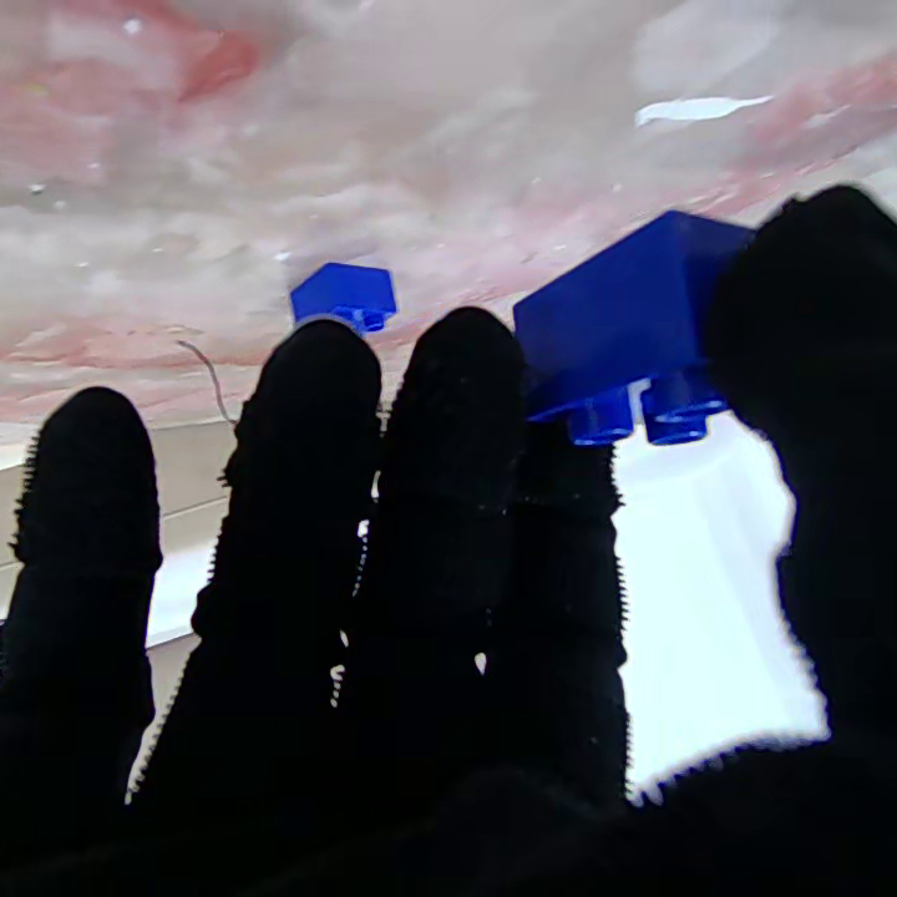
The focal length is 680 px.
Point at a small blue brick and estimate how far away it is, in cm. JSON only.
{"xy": [349, 290], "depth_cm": 27.5}
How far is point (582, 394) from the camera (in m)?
0.10
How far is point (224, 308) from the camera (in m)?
0.29
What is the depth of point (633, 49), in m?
0.17
